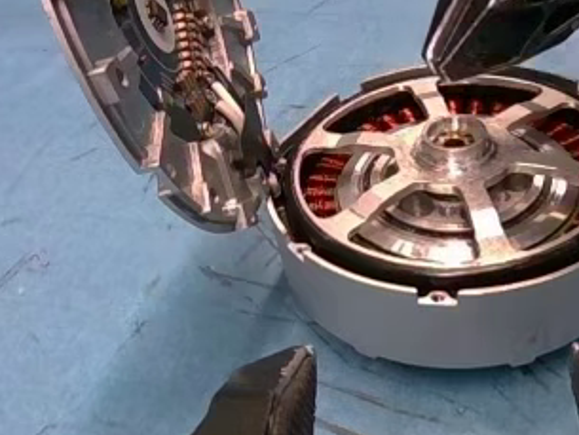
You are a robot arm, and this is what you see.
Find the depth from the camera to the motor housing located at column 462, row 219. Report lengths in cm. Maybe 16.4 cm.
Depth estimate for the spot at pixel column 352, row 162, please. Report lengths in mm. 189 mm.
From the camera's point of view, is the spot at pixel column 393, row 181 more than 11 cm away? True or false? true
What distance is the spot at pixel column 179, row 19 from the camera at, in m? About 0.167 m.
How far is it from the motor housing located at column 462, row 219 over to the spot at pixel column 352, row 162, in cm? My estimate is 3.6 cm.
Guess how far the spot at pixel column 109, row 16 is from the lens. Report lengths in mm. I'd estimate 131 mm.
